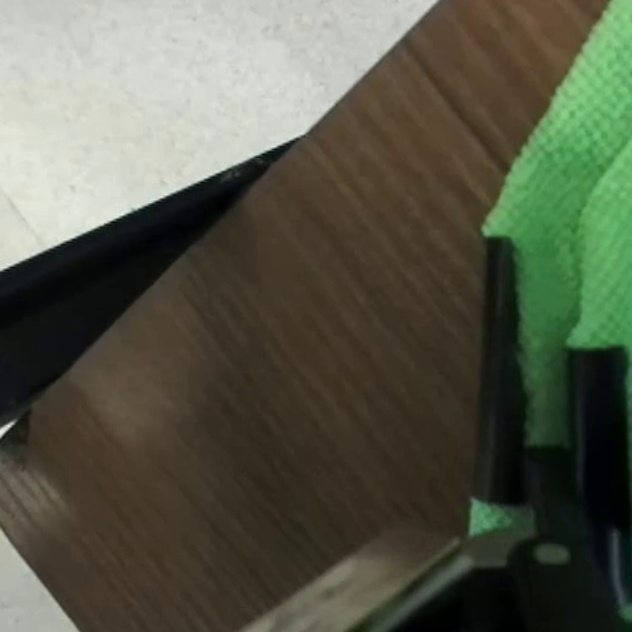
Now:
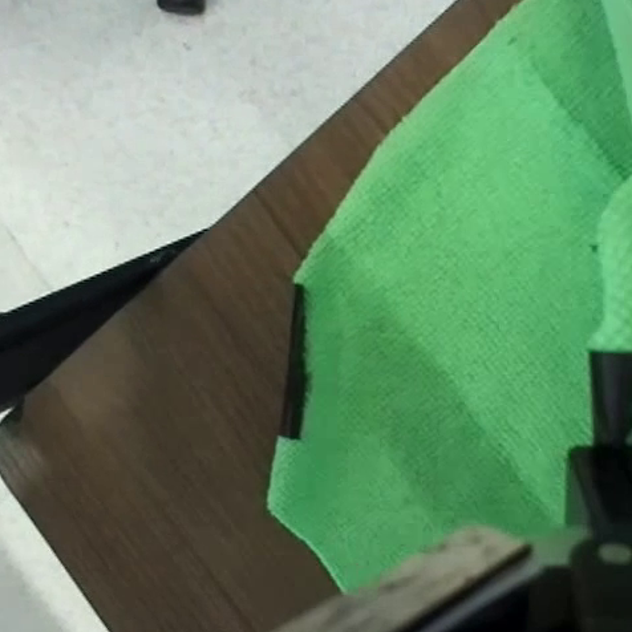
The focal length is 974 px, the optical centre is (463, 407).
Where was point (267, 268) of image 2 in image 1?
[427, 177]
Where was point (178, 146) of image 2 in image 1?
[196, 94]
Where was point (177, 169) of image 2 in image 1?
[195, 120]
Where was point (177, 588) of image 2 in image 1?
out of view
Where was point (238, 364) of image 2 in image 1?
[379, 341]
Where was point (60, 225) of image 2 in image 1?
[66, 190]
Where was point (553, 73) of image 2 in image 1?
out of view
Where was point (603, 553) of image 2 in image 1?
on the gripper
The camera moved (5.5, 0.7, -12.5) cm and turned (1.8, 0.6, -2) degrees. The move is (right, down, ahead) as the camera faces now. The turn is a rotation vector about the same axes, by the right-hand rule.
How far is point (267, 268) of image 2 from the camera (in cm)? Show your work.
Same point in image 1: (427, 177)
Lens distortion: small
Without the rotation = (427, 177) rotated by (-1.8, -0.6, 2) degrees = (425, 208)
Parallax in x = 425 - 267 = 158 px
Pixels from centre = 425 - 463 = -38 px
Depth = (focal length · move right - pixels from centre · move ahead) / parallax = (974 · 5.5 - (-38) · (-12.5)) / 158 = (5357 - 475) / 158 = 4882 / 158 = 30.9 cm
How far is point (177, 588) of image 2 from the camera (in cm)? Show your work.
Same point in image 1: out of view, so can't triangulate
Depth ≈ 33.3 cm
